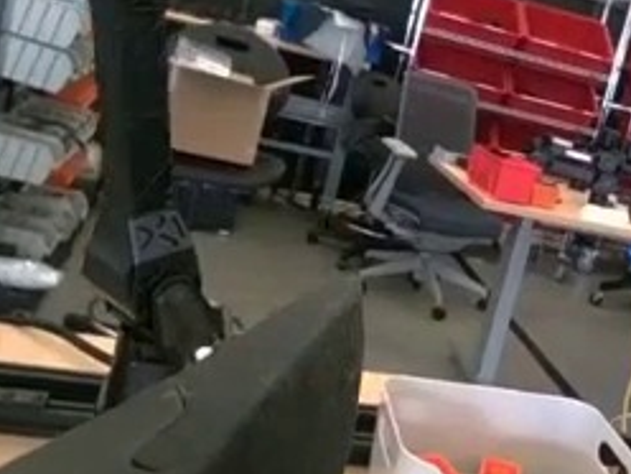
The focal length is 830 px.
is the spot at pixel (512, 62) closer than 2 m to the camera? no
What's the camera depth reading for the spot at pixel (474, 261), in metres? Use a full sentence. The distance from the camera to the spot at pixel (474, 261) is 3.92 m.
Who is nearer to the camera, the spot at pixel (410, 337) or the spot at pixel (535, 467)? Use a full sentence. Of the spot at pixel (410, 337) and the spot at pixel (535, 467), the camera is closer to the spot at pixel (535, 467).
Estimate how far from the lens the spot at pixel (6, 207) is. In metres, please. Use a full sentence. From the look of it, the spot at pixel (6, 207) is 2.85 m from the camera.
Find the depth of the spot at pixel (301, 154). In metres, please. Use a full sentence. Relative to the camera, the spot at pixel (301, 154) sits at a depth of 4.11 m.
